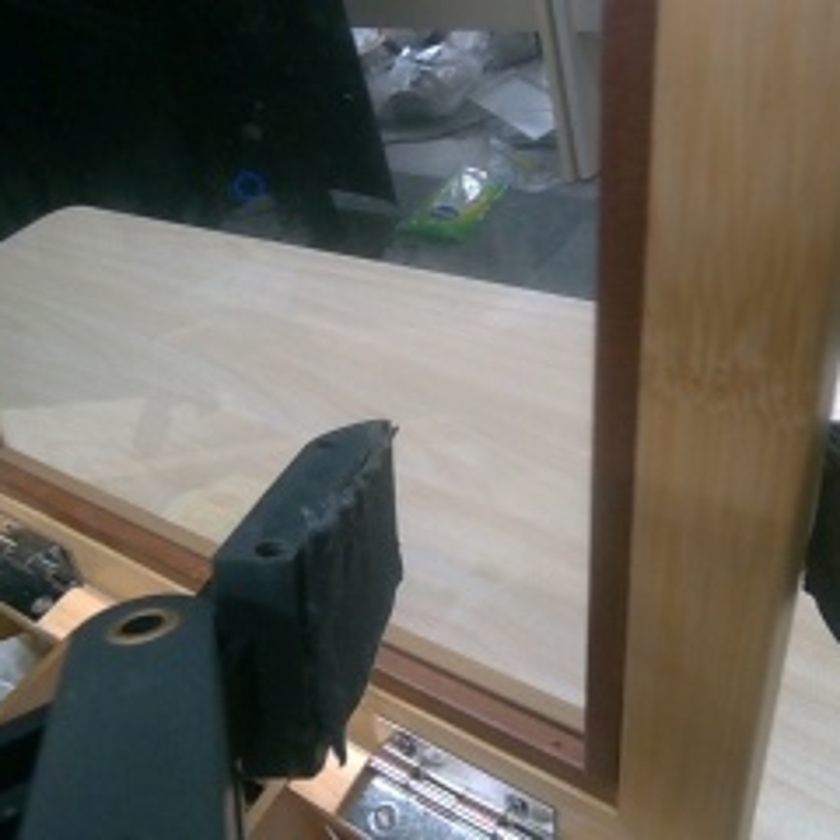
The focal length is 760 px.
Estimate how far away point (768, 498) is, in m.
0.066
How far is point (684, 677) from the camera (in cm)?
9.6
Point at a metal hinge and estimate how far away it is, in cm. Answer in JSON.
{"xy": [26, 575], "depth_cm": 19.2}
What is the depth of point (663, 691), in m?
0.099
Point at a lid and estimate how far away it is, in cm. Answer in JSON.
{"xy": [631, 638], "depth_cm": 9.7}
